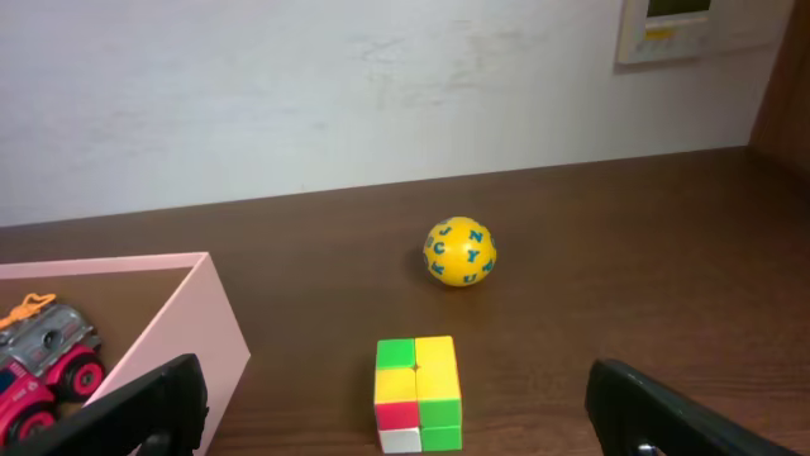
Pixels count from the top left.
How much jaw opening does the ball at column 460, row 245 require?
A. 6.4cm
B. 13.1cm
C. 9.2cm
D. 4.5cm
A
